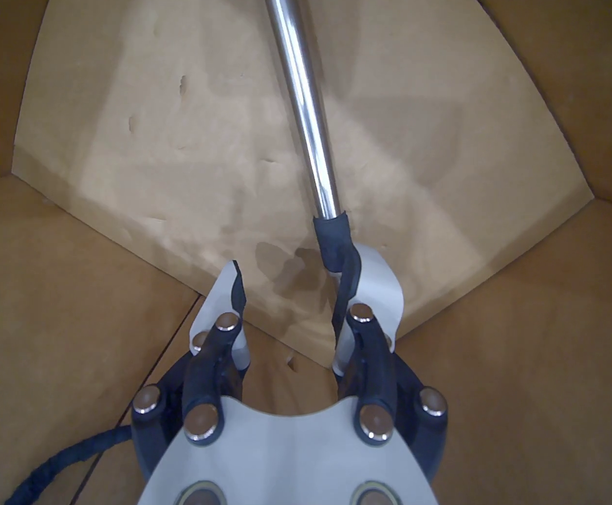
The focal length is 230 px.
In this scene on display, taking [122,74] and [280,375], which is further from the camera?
[280,375]

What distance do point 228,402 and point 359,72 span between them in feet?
0.45

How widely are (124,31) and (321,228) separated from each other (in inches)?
5.14

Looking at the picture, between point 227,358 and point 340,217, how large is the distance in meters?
0.08

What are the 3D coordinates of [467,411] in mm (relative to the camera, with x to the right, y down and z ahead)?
(87, 87, 124)

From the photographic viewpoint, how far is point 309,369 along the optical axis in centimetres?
19.6

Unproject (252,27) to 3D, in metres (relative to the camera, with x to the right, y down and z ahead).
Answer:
(-0.023, -0.097, 0.095)

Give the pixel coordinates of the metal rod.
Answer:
(306, 116)

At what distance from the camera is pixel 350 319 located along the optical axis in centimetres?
8.6

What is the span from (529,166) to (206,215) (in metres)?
0.18

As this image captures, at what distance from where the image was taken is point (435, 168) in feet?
0.41

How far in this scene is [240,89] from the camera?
4.20 inches

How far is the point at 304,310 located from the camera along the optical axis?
0.17 meters

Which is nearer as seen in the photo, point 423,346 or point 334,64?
point 334,64

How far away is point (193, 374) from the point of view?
6.8 cm

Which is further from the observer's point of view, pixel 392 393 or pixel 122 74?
pixel 122 74

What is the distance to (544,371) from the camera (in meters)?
0.11

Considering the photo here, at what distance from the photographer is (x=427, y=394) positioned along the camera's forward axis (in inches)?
2.71
